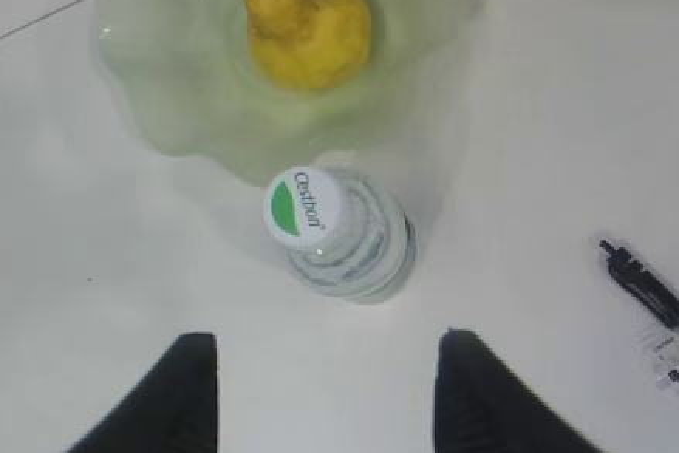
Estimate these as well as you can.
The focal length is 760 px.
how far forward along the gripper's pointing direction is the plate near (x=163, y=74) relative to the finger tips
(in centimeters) around 36.3 cm
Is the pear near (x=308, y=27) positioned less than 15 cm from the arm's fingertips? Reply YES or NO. NO
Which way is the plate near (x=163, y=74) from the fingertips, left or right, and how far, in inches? left: 3.8 in
